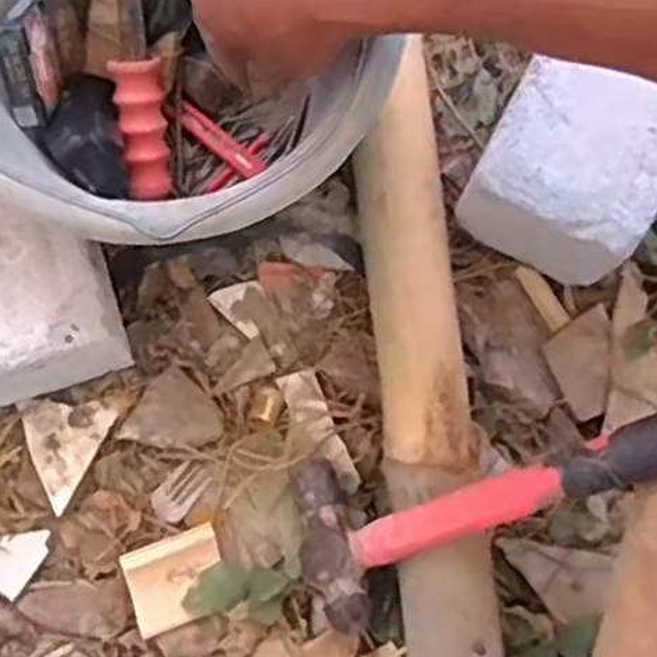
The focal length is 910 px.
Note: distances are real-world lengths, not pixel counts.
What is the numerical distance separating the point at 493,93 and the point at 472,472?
25.7 centimetres

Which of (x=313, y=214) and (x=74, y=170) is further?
(x=313, y=214)

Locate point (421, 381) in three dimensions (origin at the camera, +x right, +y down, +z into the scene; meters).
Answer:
(0.054, 0.030, 0.545)

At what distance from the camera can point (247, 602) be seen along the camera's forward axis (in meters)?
0.552

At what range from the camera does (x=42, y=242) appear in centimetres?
49.5

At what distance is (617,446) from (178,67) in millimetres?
340

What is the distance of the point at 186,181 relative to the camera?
0.597m

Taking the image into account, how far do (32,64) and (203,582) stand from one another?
0.318 meters

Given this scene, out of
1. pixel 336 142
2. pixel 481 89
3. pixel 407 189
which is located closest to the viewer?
pixel 336 142

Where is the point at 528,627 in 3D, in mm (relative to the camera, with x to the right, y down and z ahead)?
(117, 175, 573)

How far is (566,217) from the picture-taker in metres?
0.514

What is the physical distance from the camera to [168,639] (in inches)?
21.78

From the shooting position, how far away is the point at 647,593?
0.446 m

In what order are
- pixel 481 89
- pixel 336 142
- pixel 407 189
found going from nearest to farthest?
1. pixel 336 142
2. pixel 407 189
3. pixel 481 89

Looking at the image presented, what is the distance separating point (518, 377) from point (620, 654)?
7.70 inches

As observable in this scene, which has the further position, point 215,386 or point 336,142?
point 215,386

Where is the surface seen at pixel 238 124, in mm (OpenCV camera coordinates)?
(-61, -138, 602)

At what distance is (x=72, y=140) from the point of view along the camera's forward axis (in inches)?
19.58

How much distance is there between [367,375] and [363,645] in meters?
0.158

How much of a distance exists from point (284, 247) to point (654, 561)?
0.932ft

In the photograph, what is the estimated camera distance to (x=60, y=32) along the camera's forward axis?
519mm

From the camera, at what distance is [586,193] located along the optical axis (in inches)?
20.20
